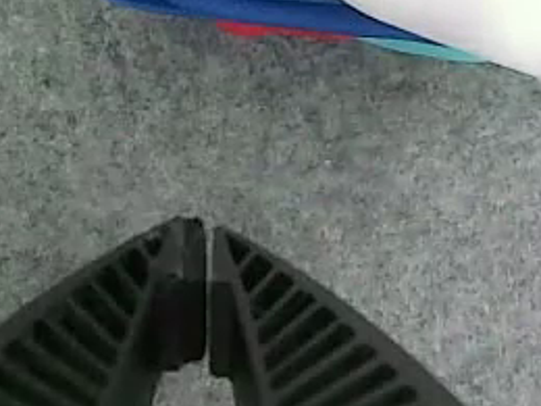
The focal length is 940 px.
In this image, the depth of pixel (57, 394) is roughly 10cm.
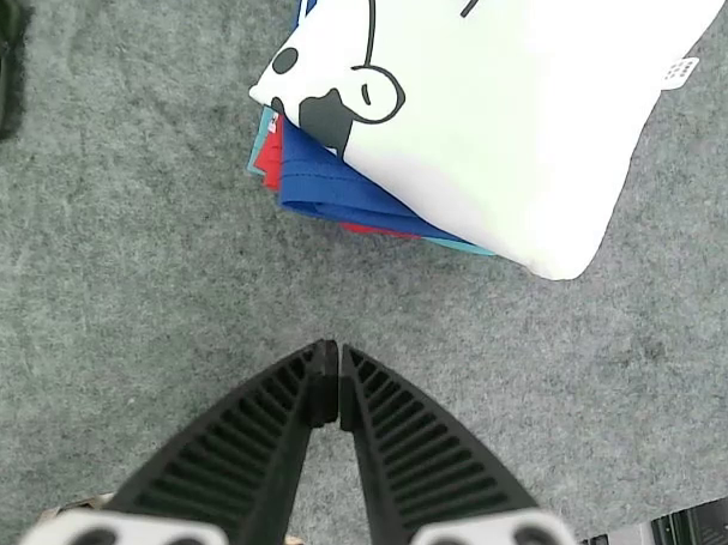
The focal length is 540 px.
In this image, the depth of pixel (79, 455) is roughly 26cm.
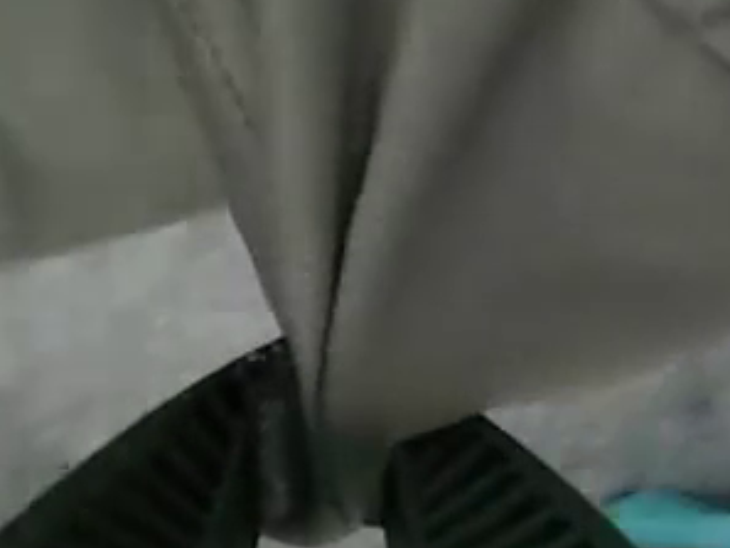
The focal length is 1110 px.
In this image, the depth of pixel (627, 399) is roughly 24cm.
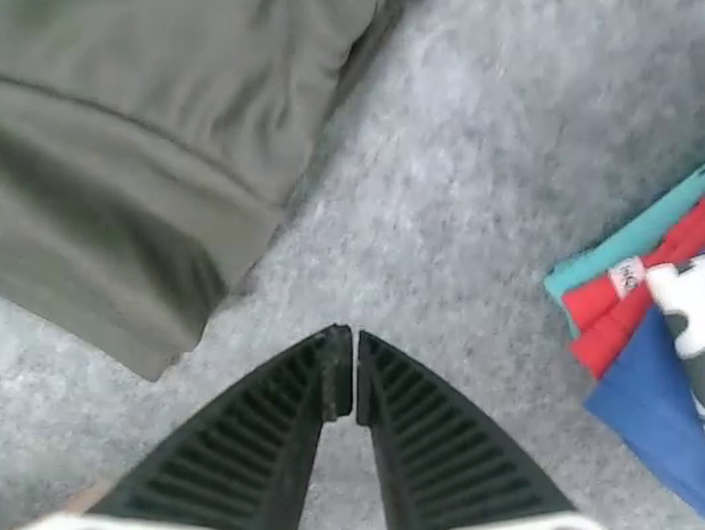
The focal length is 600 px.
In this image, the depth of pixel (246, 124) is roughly 20cm.
